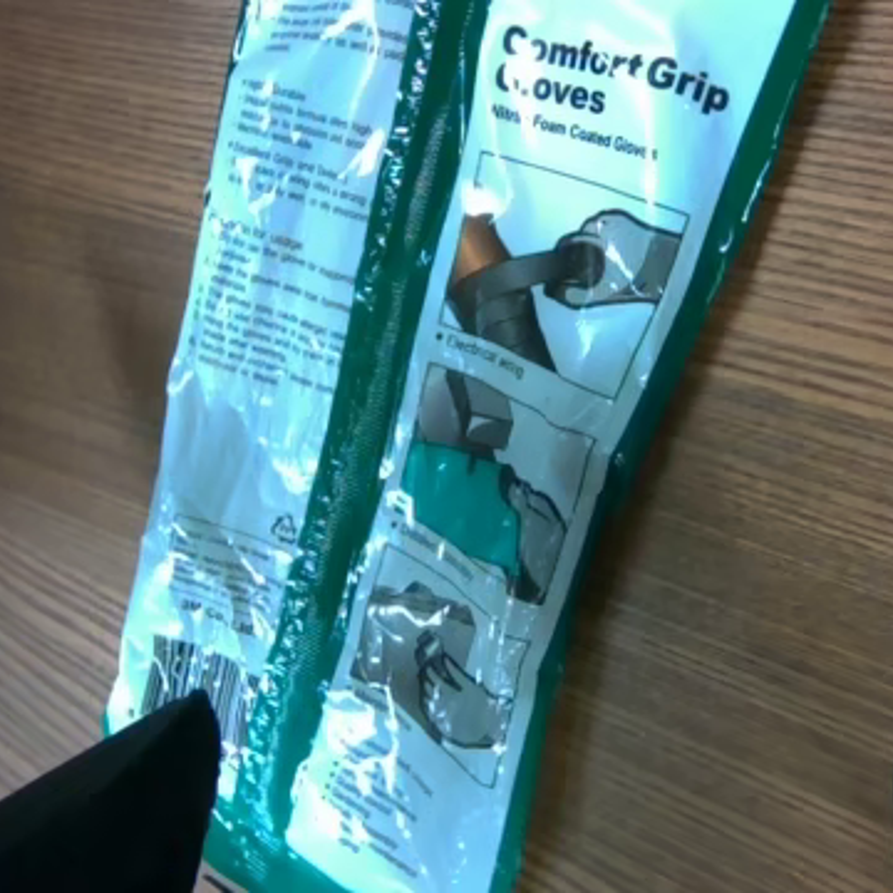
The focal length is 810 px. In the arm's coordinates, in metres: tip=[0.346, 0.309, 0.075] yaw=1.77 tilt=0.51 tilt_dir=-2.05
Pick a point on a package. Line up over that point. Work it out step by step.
Package: pixel (492, 157)
Where the gripper would land: (718, 567)
Error right in the picture ≈ -0.046 m
Error up in the picture ≈ 0.086 m
Picture right, in the arm's axes = (cos(yaw), sin(yaw)) = (cos(1.77), sin(1.77)) = (-0.198, 0.980)
Picture up, in the arm's axes = (-sin(yaw), cos(yaw)) = (-0.980, -0.198)
Move = error right * picture right + error up * picture up = -0.046 * (-0.198, 0.980) + 0.086 * (-0.980, -0.198) = (-0.075, -0.062) m
Target = tip + move = (0.346, 0.309) + (-0.075, -0.062) = (0.271, 0.247) m
Distance to move = sqrt((-0.075)^2 + (-0.062)^2) = 0.097 m
Lined up already (within 0.02 m)? 0.097 >= 0.02, so no
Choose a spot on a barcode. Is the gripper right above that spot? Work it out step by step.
Barcode: pixel (187, 670)
Where the gripper would land: (718, 567)
Error right in the picture ≈ -0.144 m
Error up in the picture ≈ -0.043 m
Picture right, in the arm's axes = (cos(yaw), sin(yaw)) = (cos(1.77), sin(1.77)) = (-0.198, 0.980)
Picture up, in the arm's axes = (-sin(yaw), cos(yaw)) = (-0.980, -0.198)
Move = error right * picture right + error up * picture up = -0.144 * (-0.198, 0.980) + (-0.043) * (-0.980, -0.198) = (0.071, -0.133) m
Target = tip + move = (0.346, 0.309) + (0.071, -0.133) = (0.417, 0.176) m
Distance to move = sqrt(0.071^2 + (-0.133)^2) = 0.151 m
Lined up (within 0.02 m)? 0.151 >= 0.02, so no
